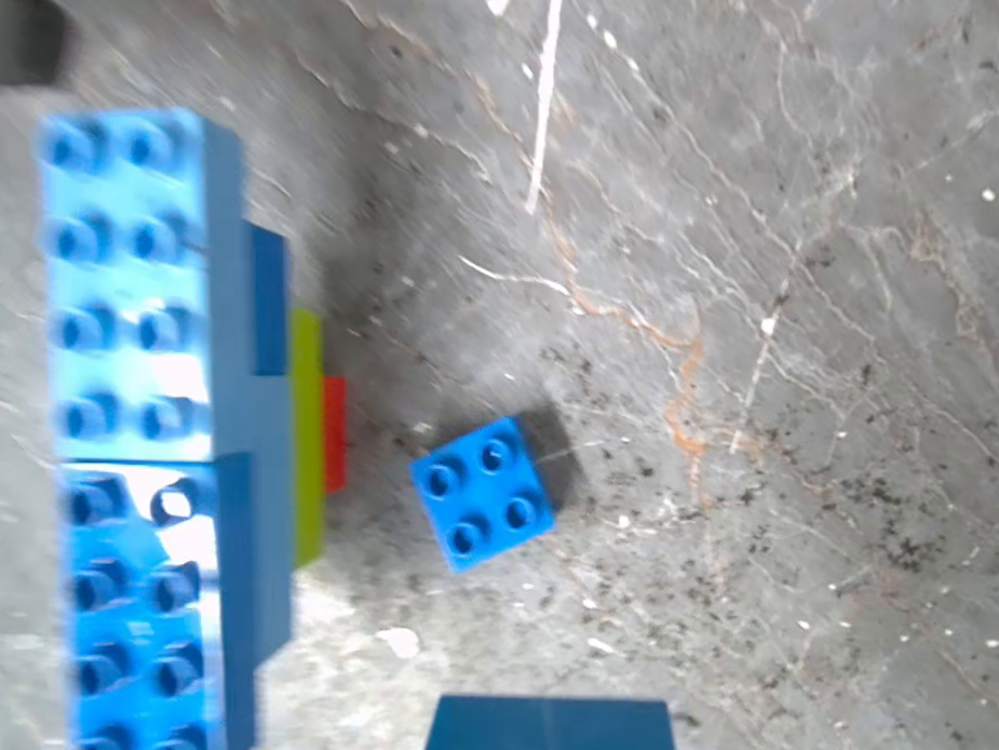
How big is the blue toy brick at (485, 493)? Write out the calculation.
True size ~ 3.2 cm
Edges: (429, 519), (537, 471)
Size in the image = sqrt((537 - 429)**2 + (519 - 471)**2) = 118 px
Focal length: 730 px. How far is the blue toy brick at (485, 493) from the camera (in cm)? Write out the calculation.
Depth = focal length * true size / size in the image = 730 * 3.2 / 118 = 19.8 cm
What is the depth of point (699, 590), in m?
0.216
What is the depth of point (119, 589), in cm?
14.7
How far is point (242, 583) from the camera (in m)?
0.158
